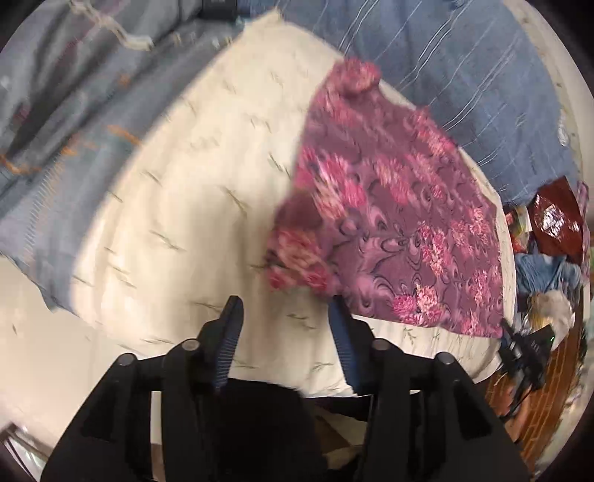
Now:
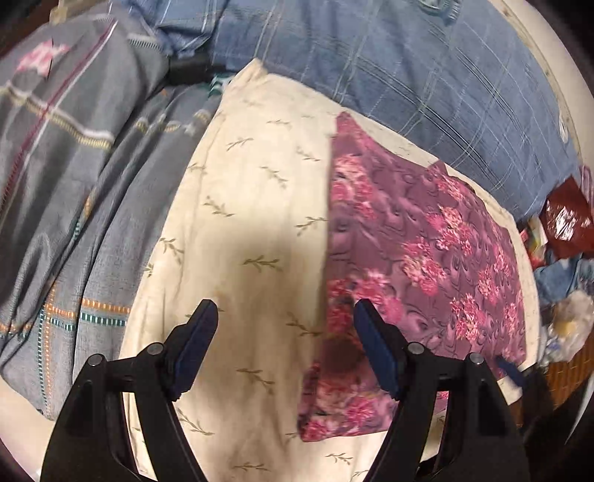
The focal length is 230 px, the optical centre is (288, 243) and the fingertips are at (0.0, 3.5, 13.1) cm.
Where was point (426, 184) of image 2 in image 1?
[406, 128]
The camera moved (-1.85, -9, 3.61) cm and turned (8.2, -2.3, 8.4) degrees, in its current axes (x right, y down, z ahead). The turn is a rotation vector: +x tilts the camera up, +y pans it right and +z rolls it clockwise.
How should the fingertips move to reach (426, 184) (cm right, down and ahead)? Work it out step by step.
Match in image 1: (406, 128)
Lens distortion: too large to triangulate
Estimated depth ≈ 23.5 cm
Right of the camera ≈ 16.8 cm
Down from the camera ≈ -7.1 cm
Offset = (right, down, depth) − fingertips = (16.8, -7.1, 23.5) − (0.0, 3.5, 13.1) = (16.8, -10.6, 10.4) cm
Between the fingers? no
